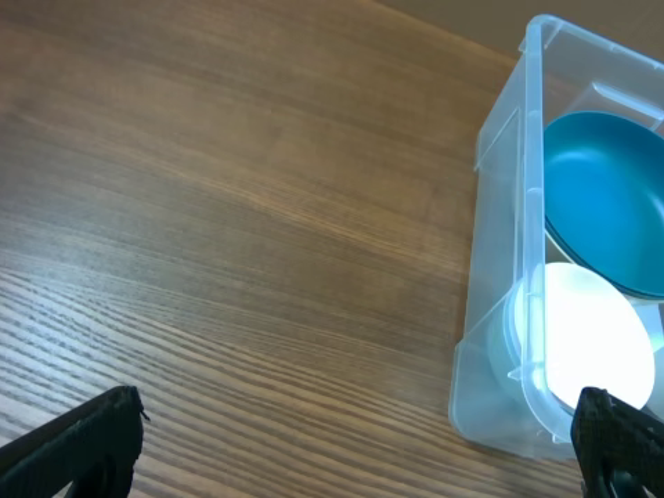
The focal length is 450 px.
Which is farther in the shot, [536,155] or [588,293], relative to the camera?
[588,293]

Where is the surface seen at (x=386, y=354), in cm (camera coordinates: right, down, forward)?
(4.3, 8.3, 35.1)

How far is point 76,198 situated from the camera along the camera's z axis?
0.36 meters

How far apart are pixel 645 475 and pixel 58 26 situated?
55.1cm

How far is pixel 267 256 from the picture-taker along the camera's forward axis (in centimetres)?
37.2

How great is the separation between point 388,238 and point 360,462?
0.618 feet

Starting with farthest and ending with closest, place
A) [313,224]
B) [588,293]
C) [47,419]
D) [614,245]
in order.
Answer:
[614,245], [313,224], [588,293], [47,419]

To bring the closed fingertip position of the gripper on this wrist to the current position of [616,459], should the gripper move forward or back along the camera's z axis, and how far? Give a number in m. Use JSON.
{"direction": "back", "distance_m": 0.018}

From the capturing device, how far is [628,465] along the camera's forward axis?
74mm

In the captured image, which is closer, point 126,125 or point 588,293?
point 588,293

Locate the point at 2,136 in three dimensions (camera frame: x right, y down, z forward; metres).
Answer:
(-0.264, -0.090, 0.375)

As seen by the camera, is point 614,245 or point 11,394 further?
point 614,245

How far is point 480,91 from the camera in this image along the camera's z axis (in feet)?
1.80

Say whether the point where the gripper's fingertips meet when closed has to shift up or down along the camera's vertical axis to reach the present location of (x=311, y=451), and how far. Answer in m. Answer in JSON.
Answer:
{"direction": "down", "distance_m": 0.104}

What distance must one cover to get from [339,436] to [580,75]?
40.9 centimetres

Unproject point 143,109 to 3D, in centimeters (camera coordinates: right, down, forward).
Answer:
(-17.1, -12.7, 42.0)

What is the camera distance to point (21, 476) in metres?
0.07

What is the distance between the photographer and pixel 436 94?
0.53 metres

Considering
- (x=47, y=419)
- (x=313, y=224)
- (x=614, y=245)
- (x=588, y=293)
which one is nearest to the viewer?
(x=47, y=419)

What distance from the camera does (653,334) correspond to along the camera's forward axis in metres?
0.41

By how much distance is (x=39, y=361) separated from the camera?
11.79 inches

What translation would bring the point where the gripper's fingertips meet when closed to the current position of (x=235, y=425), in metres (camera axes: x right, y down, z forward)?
(-0.069, 0.084, 0.210)

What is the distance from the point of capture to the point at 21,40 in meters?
0.43

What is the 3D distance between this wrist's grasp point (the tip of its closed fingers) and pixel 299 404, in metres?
0.24

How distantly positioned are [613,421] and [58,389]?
31.7 cm

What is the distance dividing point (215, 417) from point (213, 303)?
0.268 ft

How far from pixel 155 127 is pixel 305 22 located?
0.24 meters
